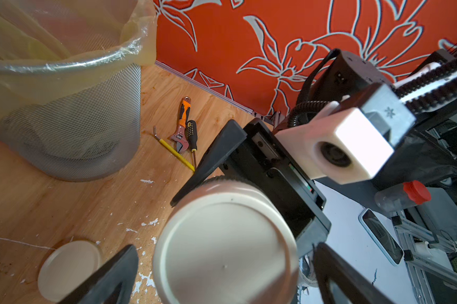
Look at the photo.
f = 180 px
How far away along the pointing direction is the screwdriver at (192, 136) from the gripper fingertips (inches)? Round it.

~16 in

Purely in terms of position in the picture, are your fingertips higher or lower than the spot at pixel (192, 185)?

Lower

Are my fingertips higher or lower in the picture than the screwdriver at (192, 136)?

Lower

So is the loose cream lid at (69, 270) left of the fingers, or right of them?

Left

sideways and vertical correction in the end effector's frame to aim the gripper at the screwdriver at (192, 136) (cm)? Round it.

9 cm to the left, 10 cm down

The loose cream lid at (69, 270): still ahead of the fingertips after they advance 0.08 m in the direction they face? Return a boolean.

True

